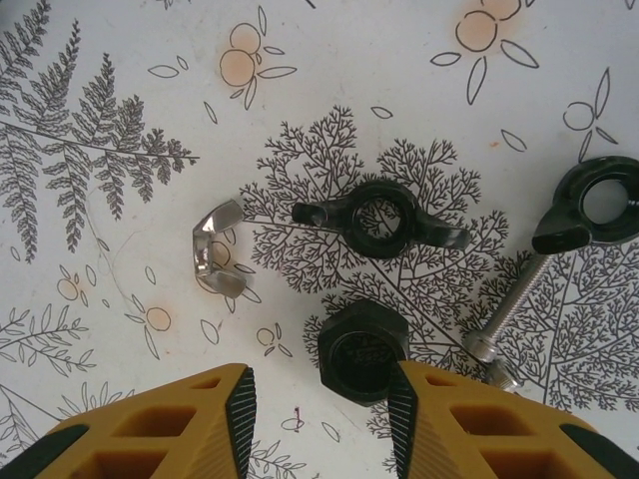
nearer the camera? point (158, 349) or point (145, 398)
Answer in JSON. -> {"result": "point (145, 398)"}
How far is the hex nut at (362, 349) from where the picture was taken? (in centimetres) Answer in JSON. -> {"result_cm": 11.3}
Estimate how far point (158, 349) lies from the hex nut at (362, 349) in the physical scene. (in centimetres) Answer in JSON. -> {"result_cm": 6.6}
Point (260, 73) closer than point (120, 323)? Answer in JSON. -> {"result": true}
Distance, point (260, 73) to point (145, 398)? (in centimetres) Answer in JSON. -> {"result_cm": 8.3}
How far is point (120, 323) from point (99, 90)? (in centimetres) Answer in JSON. -> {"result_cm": 7.3}
Give the depth of point (620, 107) relative to the camera. (in centimetres) Answer in JSON. -> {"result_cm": 9.0}
